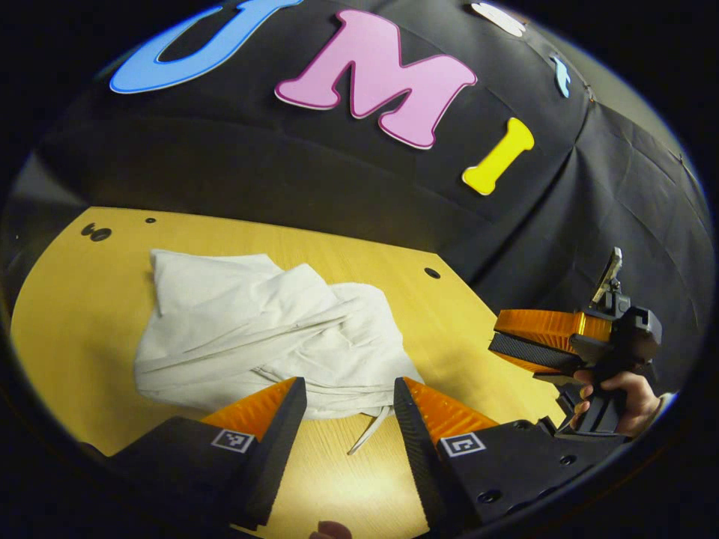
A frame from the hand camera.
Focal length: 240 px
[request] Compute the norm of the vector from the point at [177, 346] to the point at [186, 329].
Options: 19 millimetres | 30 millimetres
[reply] 30 millimetres
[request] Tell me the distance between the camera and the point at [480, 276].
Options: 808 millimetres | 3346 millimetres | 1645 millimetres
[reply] 808 millimetres
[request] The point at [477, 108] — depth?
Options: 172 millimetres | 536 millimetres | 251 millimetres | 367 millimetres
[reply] 367 millimetres
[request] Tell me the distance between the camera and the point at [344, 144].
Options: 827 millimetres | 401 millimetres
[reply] 401 millimetres
